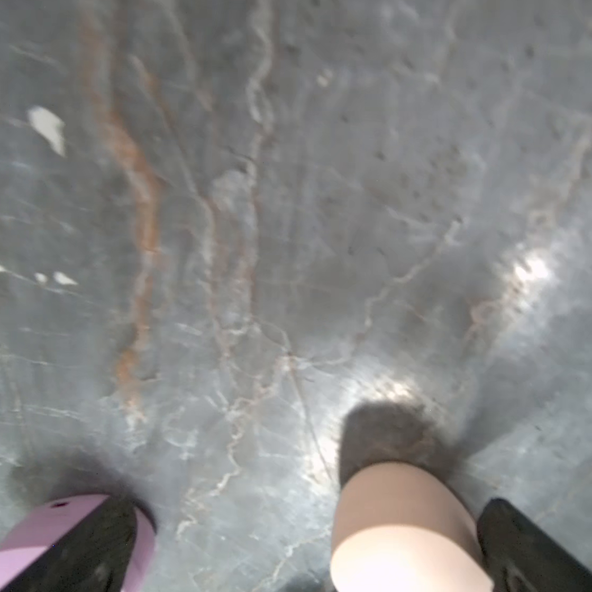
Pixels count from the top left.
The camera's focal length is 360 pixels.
**Would taping a card over the left half of the image leave the lilac charging case at 53,518 mostly uncovered?**
no

**If someone blew on the lilac charging case at 53,518 from the side facing away from the middle of the photo, which way would it drift in the image, right or left?**
right

